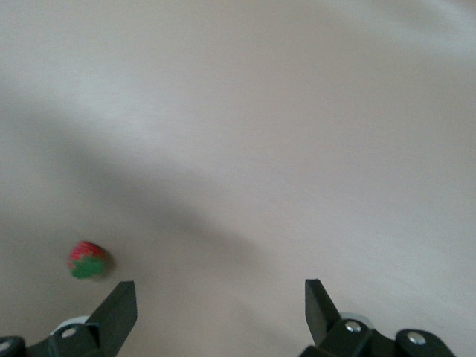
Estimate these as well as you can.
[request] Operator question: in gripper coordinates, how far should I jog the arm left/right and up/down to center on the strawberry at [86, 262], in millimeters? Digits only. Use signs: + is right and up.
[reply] -131, -29
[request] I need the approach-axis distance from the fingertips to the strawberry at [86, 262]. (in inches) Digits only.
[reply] 4.0
